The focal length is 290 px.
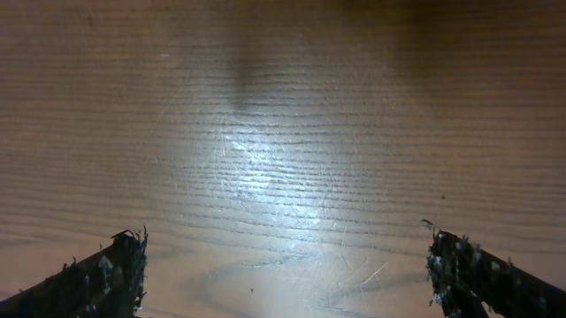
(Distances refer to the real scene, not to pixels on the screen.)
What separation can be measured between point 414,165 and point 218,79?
4.48 inches

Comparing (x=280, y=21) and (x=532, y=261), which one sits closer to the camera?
(x=280, y=21)

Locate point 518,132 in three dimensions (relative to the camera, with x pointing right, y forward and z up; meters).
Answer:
(0.120, 0.143, 0.013)

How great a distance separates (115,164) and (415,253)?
0.20 metres

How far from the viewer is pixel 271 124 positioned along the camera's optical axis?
15.4 cm

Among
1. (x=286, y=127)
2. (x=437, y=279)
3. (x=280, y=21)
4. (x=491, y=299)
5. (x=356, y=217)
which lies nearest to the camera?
(x=491, y=299)

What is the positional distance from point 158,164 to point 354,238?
0.13 meters

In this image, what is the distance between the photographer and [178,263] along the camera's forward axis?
205mm

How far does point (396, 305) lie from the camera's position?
0.662 feet

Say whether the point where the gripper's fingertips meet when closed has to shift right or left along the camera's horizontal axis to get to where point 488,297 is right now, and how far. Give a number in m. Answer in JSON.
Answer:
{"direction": "right", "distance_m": 0.051}

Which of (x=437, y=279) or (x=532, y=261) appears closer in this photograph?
(x=437, y=279)

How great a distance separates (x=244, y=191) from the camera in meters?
0.17

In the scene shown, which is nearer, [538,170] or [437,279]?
[437,279]

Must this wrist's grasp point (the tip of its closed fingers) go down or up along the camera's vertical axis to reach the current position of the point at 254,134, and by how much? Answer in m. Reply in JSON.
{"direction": "up", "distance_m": 0.048}

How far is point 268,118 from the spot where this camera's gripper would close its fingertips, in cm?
8.1

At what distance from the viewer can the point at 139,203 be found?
18.5 cm

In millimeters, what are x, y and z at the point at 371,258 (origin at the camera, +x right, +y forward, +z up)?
(60, 186, -66)

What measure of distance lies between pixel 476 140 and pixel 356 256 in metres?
0.10

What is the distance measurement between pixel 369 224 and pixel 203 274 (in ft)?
0.40

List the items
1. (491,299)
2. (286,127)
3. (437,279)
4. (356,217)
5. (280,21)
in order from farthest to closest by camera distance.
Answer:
(356,217) → (286,127) → (280,21) → (437,279) → (491,299)

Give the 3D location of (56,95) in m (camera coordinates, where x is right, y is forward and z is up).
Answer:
(-0.125, 0.159, 0.035)

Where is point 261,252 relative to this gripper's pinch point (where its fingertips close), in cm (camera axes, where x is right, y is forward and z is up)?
(-1.3, 9.8, -2.9)

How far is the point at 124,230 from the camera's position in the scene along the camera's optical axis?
19.6cm

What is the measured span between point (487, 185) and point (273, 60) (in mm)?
135

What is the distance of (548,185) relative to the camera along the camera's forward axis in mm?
154

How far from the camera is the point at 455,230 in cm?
17.1

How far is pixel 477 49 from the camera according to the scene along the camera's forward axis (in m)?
0.13
